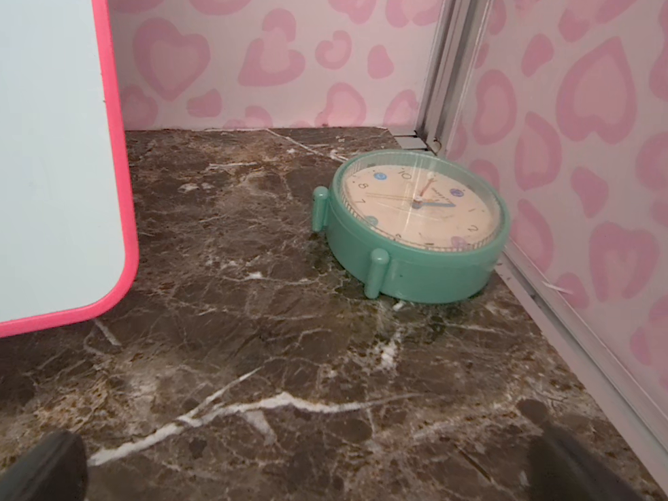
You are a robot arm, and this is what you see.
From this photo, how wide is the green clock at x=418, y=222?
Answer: 13.0 centimeters
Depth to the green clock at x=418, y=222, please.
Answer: 30.2 centimeters
